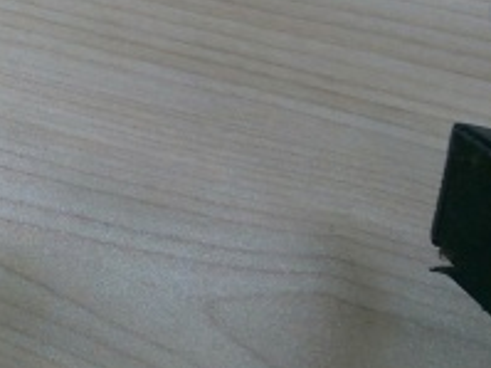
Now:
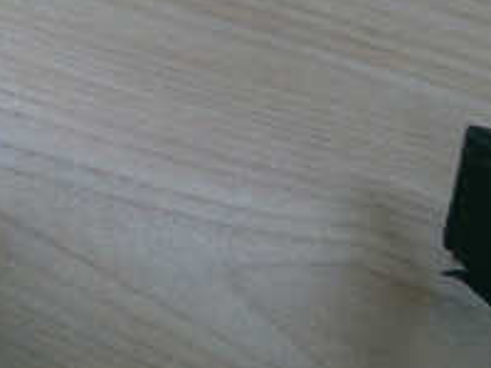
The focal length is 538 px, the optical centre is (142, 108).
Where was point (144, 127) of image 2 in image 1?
[123, 174]
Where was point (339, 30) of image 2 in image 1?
[297, 79]
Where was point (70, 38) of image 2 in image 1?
[54, 97]
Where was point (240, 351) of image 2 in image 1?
out of view
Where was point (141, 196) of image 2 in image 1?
[123, 238]
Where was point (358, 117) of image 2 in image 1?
[319, 156]
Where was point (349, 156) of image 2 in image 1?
[311, 193]
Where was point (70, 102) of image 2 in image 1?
[55, 155]
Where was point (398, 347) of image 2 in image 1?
out of view
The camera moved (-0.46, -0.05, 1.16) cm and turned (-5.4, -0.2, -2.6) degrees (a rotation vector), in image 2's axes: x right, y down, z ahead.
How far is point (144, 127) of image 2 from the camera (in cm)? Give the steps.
Match in image 1: (123, 174)
Lens distortion: small
Corrected for the turn = (123, 174) rotated by (5.4, 0.2, 2.6) degrees = (123, 122)
Parallax in x = 123 − 144 = -21 px
Pixels from centre = 123 − 142 = -19 px
Depth = (focal length × move right − pixels from centre × move ahead) ÷ parallax = (538 × (-0.46) − (-19) × 1.16) ÷ (-21) = (-247.48 − (-22.04)) ÷ (-21) = -225.44 ÷ (-21) = 10.7 cm
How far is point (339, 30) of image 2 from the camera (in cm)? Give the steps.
Match in image 1: (297, 79)
Lens distortion: small
Corrected for the turn = (297, 79) rotated by (5.4, 0.2, 2.6) degrees = (303, 35)
Parallax in x = 303 − 339 = -36 px
Pixels from centre = 303 − 142 = 161 px
Depth = (focal length × move right − pixels from centre × move ahead) ÷ parallax = (538 × (-0.46) − 161 × 1.16) ÷ (-36) = (-247.48 − 186.76) ÷ (-36) = -434.24 ÷ (-36) = 12.1 cm
